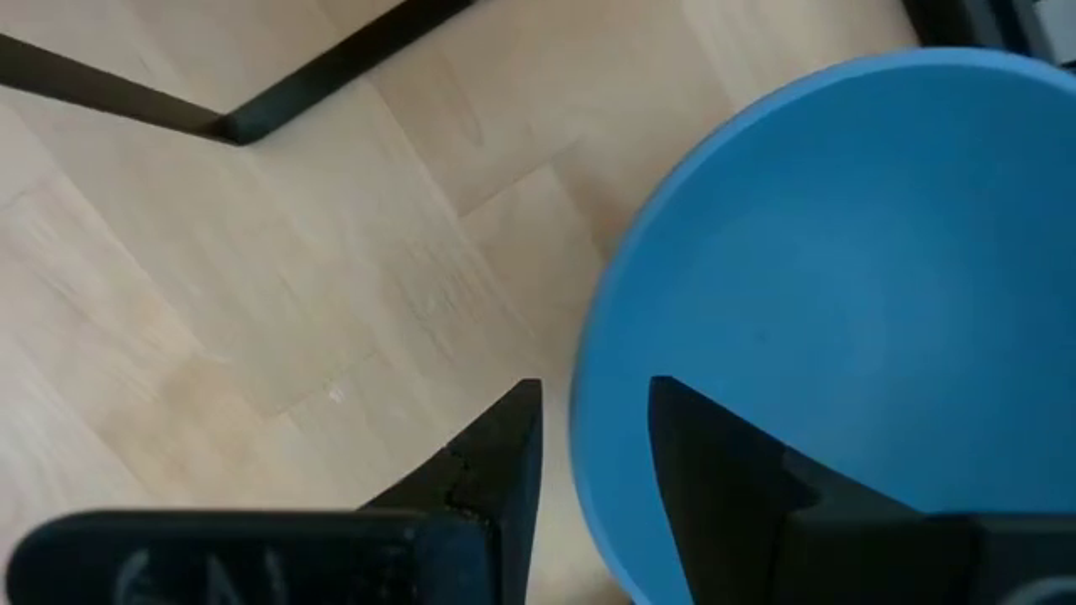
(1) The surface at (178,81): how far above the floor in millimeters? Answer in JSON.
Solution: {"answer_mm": 0}
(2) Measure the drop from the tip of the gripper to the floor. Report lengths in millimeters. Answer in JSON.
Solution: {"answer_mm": 77}
